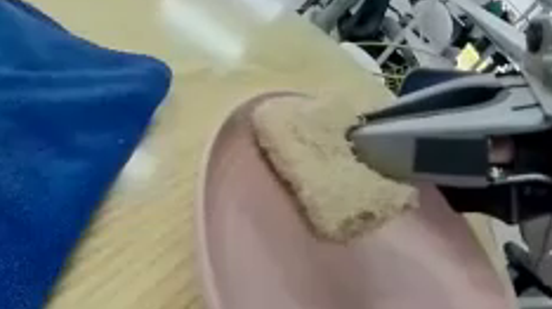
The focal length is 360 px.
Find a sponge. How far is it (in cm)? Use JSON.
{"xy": [343, 199], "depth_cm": 16.9}
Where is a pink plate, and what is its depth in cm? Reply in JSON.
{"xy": [416, 291], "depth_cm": 17.4}
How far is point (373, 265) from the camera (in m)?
0.173
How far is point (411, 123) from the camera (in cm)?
16.5
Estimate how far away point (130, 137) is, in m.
0.158
